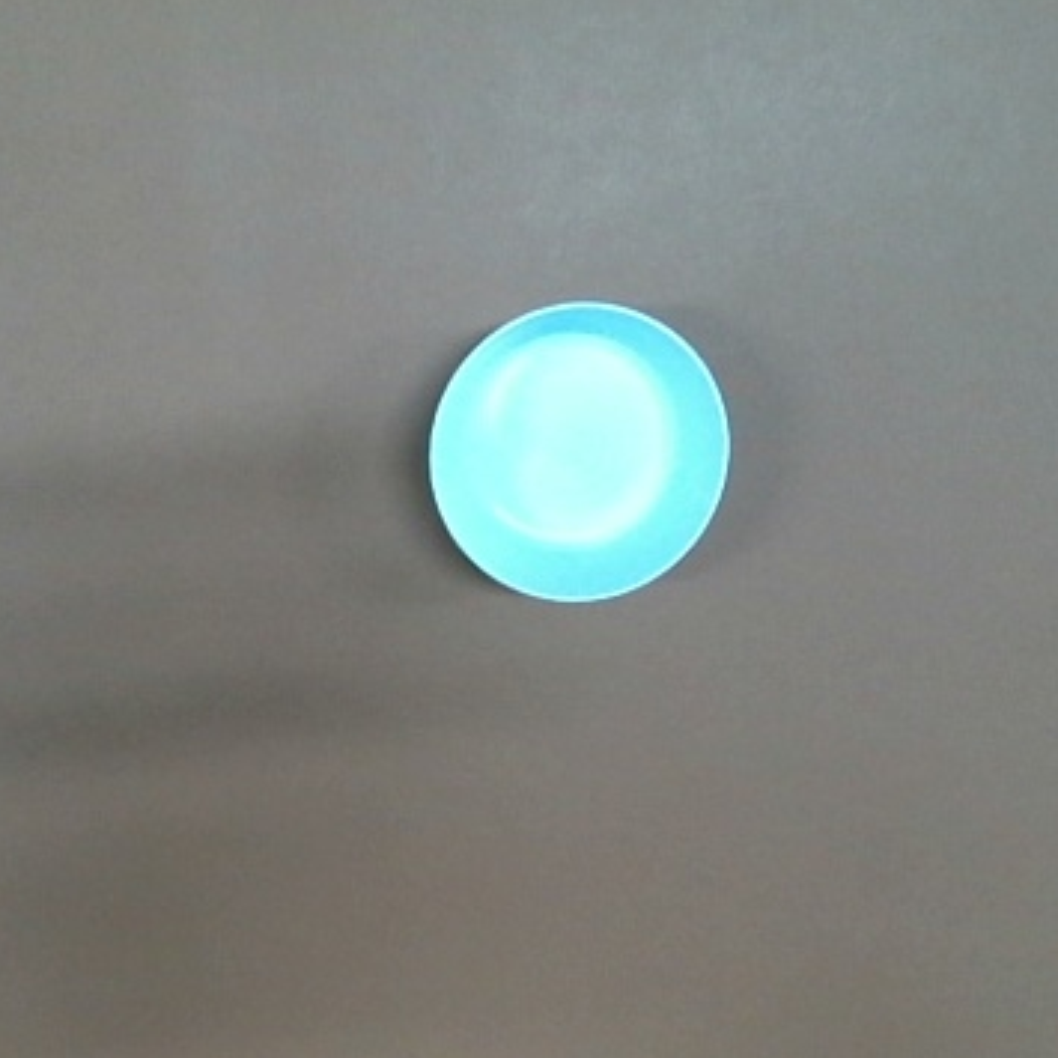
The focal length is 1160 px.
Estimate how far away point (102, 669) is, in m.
0.552
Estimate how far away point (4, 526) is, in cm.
53.0
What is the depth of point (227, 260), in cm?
48.4
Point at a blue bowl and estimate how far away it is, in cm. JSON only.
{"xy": [582, 430], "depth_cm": 49.9}
